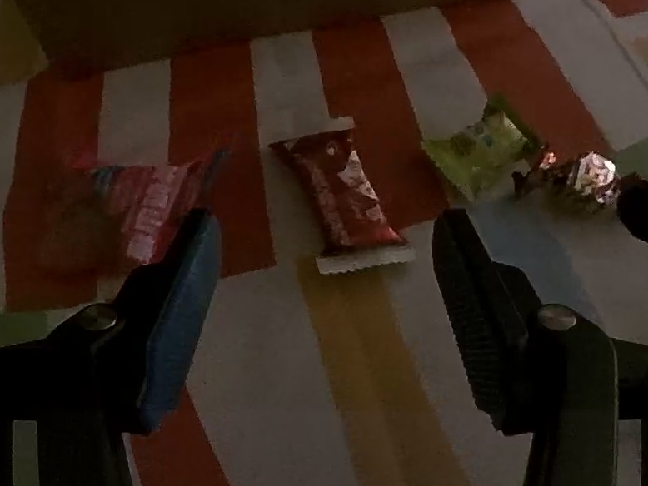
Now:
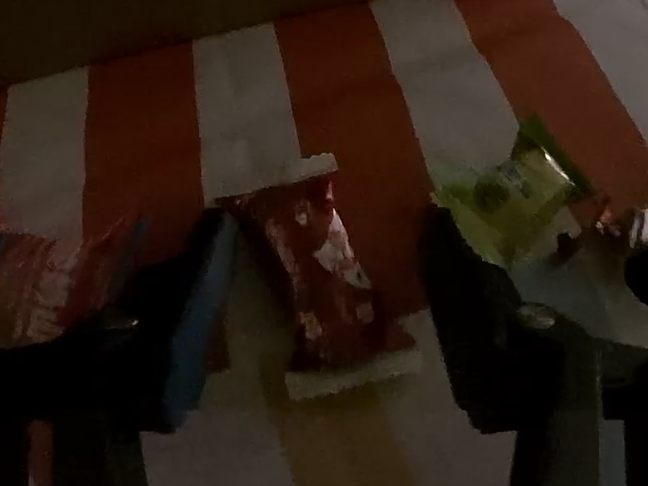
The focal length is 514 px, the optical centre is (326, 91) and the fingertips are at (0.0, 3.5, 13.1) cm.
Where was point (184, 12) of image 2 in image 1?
[247, 17]
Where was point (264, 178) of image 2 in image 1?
[303, 131]
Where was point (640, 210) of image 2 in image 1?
[579, 159]
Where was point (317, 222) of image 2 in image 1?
[341, 155]
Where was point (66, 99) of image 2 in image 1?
[152, 80]
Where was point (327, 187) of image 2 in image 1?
[349, 135]
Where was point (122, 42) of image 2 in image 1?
[198, 39]
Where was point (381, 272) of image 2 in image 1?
[385, 197]
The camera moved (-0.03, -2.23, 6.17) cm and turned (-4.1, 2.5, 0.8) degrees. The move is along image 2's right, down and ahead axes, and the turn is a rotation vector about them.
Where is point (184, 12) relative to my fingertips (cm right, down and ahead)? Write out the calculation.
In image 1: (247, 17)
Lens distortion: too large to triangulate
Depth ≈ 15.6 cm
Right of the camera ≈ -4.5 cm
Down from the camera ≈ -2.5 cm
Offset = (right, down, depth) − fingertips = (-4.5, -2.5, 15.6) − (0.0, 3.5, 13.1) = (-4.5, -6.0, 2.5) cm
Between the fingers? no
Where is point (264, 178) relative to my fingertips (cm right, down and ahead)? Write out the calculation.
In image 1: (303, 131)
Lens distortion: small
Without the rotation = (303, 131) rotated by (4.1, -2.5, -0.8) degrees = (281, 95)
Parallax in y = 95 − 178 = -83 px
Pixels from centre = 95 − 91 = 4 px
Depth = (focal length × move down − pixels from centre × move ahead) / parallax = (514 × (-2.23) − 4 × 6.17) / (-83) = (-1146.22 − 24.68) / (-83) = -1170.9 / (-83) = 14.1 cm
Right of the camera = (x − centre x) × depth / focal length = (264 − 326) × 14.1 / 514 = -1.7 cm
Down from the camera = (y − centre y) × depth / focal length = (178 − 91) × 14.1 / 514 = 2.4 cm
Offset = (right, down, depth) − fingertips = (-1.7, 2.4, 14.1) − (0.0, 3.5, 13.1) = (-1.7, -1.1, 1.0) cm
Between the fingers? maybe
